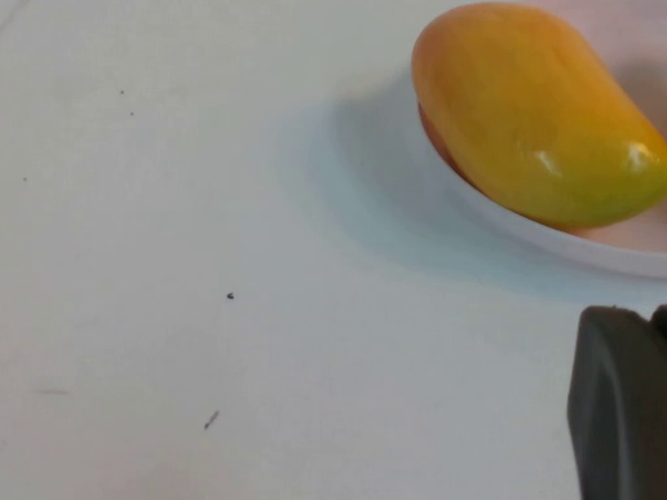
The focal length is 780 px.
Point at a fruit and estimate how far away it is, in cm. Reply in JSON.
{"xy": [530, 115], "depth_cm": 26.6}
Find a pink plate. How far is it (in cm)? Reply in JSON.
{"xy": [654, 34], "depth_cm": 38.2}
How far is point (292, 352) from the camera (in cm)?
26.8
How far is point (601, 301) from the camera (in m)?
0.27
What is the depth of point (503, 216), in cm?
28.5
